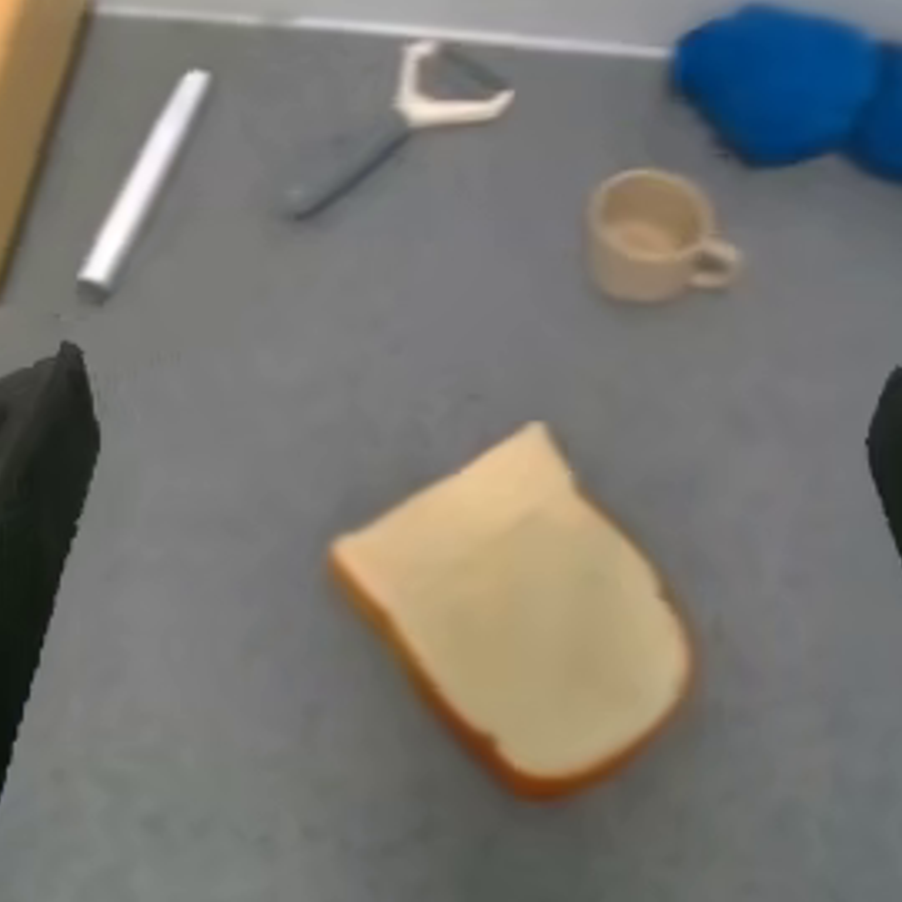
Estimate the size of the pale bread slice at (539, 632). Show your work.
True span ≈ 13.1 cm
Edge pixels: (429, 485), (629, 753)
Span in the image = sqrt((629 - 429)^2 + (753 - 485)^2) = 334 px
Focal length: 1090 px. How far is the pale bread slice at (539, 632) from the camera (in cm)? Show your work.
Depth = focal length * true span / span in the image = 1090 * 13.1 / 334 = 42.8 cm
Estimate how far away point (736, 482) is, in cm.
47.8
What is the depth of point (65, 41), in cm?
56.8
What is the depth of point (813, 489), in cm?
47.7
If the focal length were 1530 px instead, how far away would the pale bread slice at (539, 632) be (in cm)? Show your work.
Depth = focal length * true span / span in the image = 1530 * 13.1 / 334 = 60.0 cm
